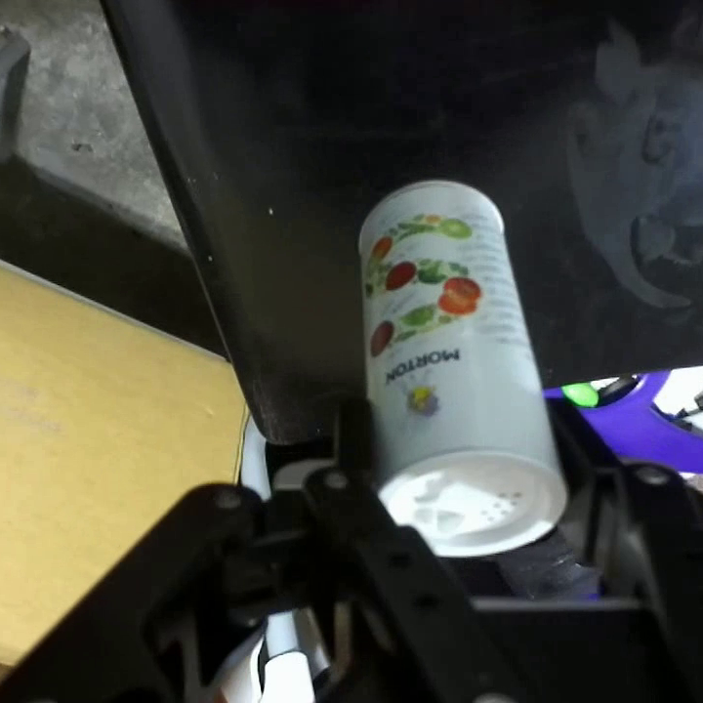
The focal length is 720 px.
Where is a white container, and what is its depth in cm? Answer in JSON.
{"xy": [468, 472], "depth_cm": 14.4}
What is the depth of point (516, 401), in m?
0.151
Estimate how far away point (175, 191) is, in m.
0.284
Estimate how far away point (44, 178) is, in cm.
101.3
